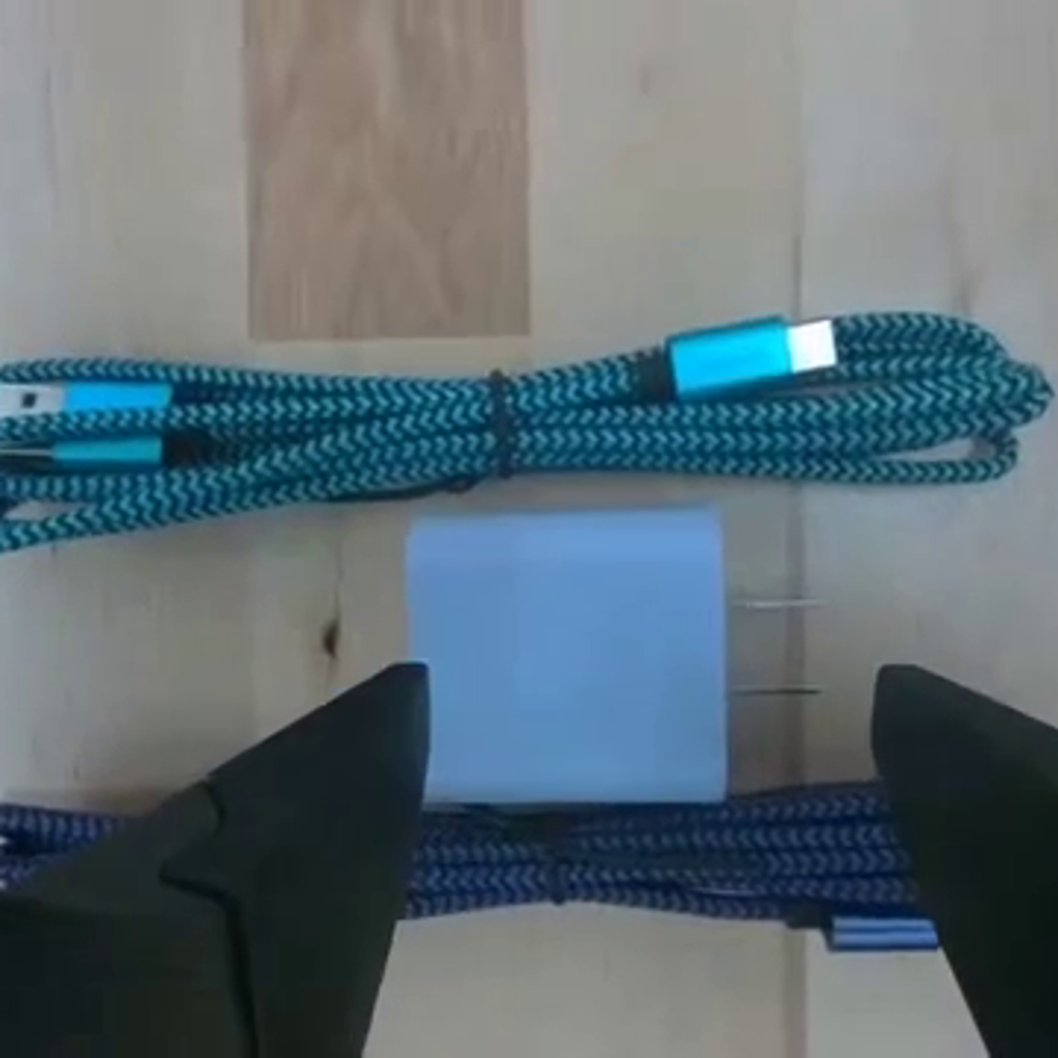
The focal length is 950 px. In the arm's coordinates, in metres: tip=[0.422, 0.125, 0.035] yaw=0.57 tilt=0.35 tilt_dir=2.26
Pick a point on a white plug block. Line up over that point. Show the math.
White plug block: pixel (568, 653)
Going straight down, the gripper lands at: (648, 671)
Error right in the image ≈ -0.011 m
Error up in the image ≈ 0.002 m
Image right, in the arm's axes = (cos(yaw), sin(yaw)) = (cos(0.57), sin(0.57)) = (0.842, 0.540)
Image up, in the arm's axes = (-sin(yaw), cos(yaw)) = (-0.540, 0.842)
Move = error right × image right + error up × image up = -0.011 × (0.842, 0.540) + 0.002 × (-0.540, 0.842) = (-0.010, -0.004) m
Target = tip + move = (0.422, 0.125) + (-0.010, -0.004) = (0.412, 0.121) m
Length of the move = √((-0.010)² + (-0.004)²) = 0.011 m
Lined up already (within 0.02 m)? 0.011 < 0.02, so yes
